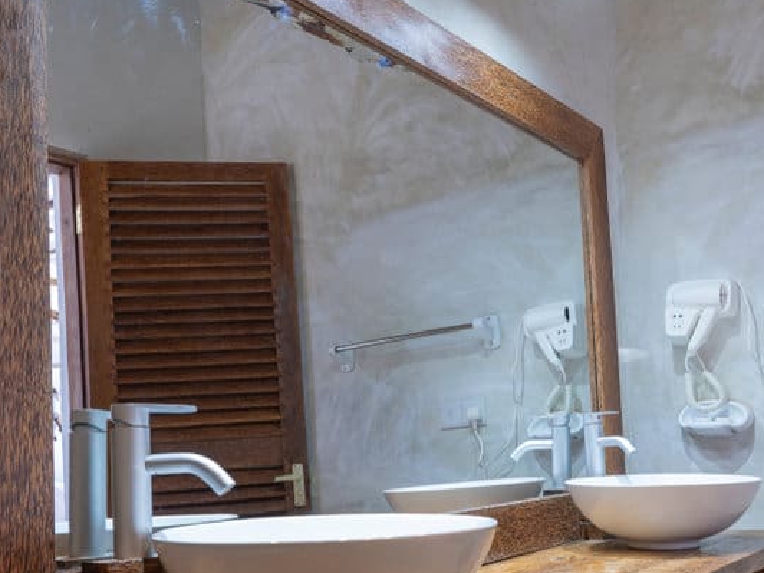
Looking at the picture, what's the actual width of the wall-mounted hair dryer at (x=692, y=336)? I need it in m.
0.20
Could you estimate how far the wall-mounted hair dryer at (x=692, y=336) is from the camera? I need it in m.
2.91
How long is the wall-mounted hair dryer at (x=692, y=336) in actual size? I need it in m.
0.42
